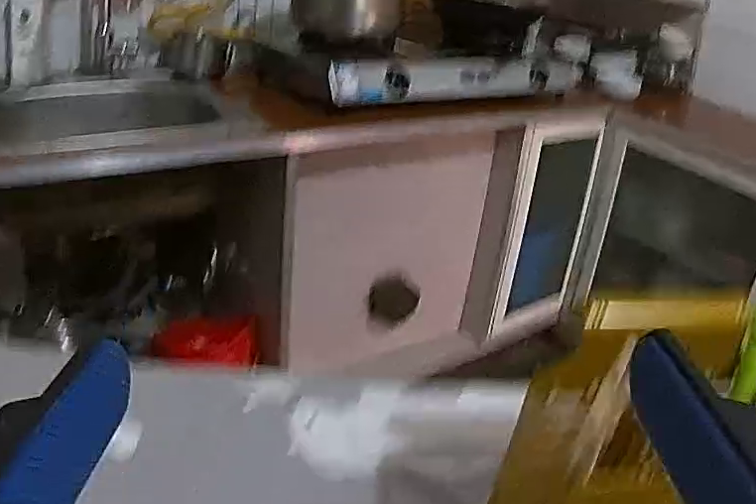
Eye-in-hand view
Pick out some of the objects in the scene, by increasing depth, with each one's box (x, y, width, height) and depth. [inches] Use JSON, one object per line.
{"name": "gas stove", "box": [254, 25, 326, 83], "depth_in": 46.7}
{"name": "stainless steel pot", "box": [158, 32, 75, 48], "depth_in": 51.8}
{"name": "white bowl", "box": [597, 71, 46, 30], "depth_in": 64.3}
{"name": "white bowl", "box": [590, 50, 48, 29], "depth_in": 71.9}
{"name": "white bowl", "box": [553, 34, 38, 29], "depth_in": 77.2}

